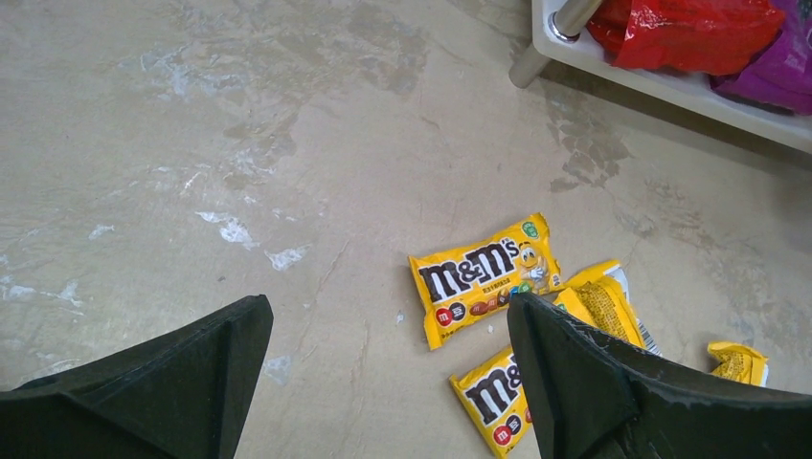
What translation vector, in cm, points from the camera to the purple pouch? Axes: x forward, y left, z up.
(35.1, -31.2, 13.1)

